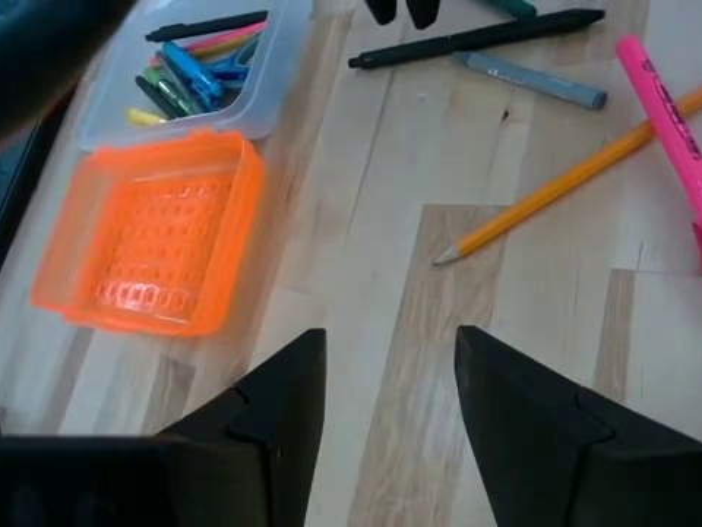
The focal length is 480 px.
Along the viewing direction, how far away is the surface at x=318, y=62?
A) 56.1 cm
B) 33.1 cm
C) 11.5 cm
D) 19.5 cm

B

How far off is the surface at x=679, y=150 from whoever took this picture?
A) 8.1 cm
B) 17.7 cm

B

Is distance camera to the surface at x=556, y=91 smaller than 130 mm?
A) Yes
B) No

B

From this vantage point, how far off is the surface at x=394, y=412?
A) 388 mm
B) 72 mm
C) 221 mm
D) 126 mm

C

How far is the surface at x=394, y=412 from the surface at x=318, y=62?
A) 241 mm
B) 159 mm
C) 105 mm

A

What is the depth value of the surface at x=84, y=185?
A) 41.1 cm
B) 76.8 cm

A

